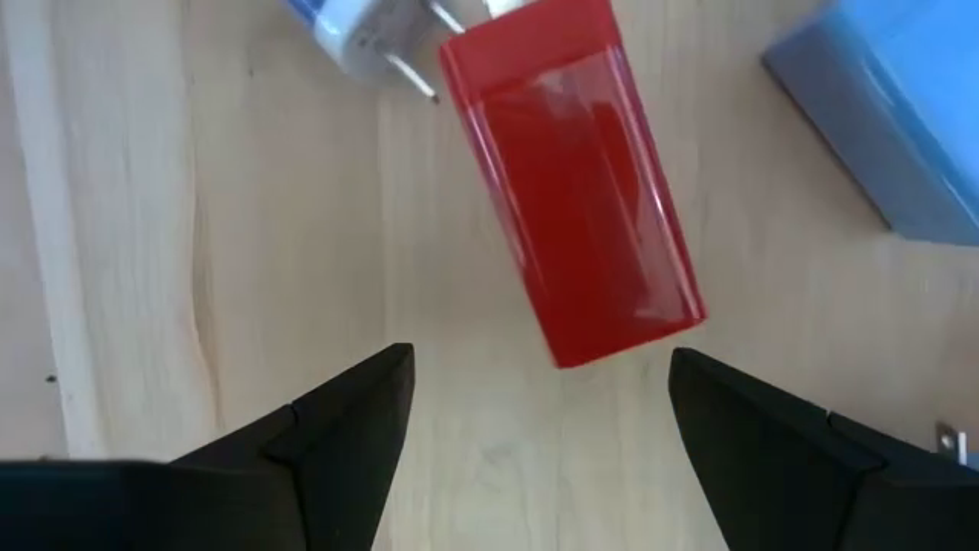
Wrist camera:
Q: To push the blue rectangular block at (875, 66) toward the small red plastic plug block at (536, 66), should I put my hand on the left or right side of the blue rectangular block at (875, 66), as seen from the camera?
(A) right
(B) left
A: A
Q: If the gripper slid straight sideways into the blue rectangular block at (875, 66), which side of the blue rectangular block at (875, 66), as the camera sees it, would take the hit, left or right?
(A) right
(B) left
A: B
